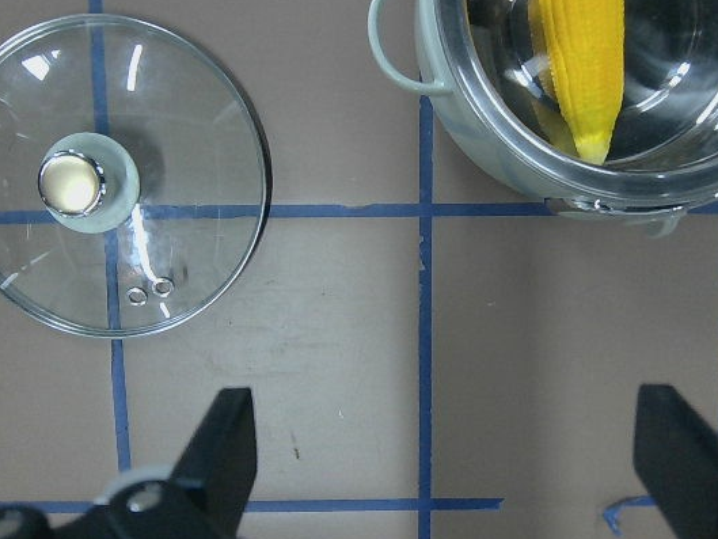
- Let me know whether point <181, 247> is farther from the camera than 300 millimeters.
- yes
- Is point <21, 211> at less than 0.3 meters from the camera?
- no
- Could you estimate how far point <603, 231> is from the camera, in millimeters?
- Around 475 millimeters.
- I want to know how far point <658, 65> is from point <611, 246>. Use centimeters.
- About 13.6 centimeters apart.
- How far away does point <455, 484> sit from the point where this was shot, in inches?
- About 20.2 inches from the camera.
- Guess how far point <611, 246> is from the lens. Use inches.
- About 18.8 inches.
